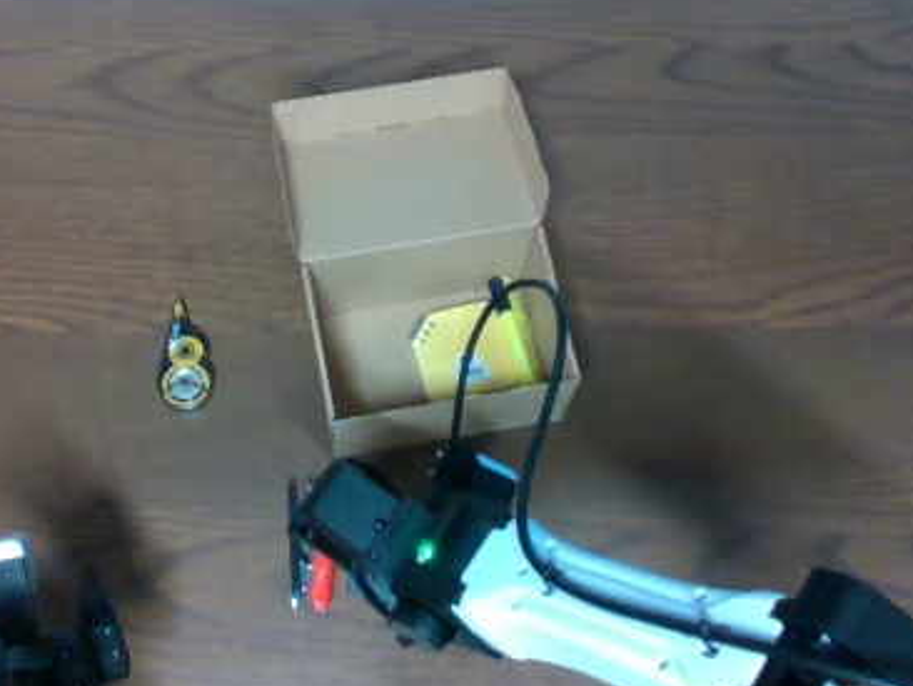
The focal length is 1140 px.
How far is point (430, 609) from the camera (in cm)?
61.1
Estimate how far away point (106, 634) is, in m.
0.75
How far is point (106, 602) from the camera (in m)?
0.75
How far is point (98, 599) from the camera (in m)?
0.74
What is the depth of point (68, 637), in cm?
72.2
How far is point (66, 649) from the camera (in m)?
0.73
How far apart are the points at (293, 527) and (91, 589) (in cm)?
15.8
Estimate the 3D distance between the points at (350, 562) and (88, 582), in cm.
19.8
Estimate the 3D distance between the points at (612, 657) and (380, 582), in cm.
30.0
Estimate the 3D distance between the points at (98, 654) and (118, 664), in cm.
1.6
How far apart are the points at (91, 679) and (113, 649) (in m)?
0.03
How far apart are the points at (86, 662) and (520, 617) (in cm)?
31.8
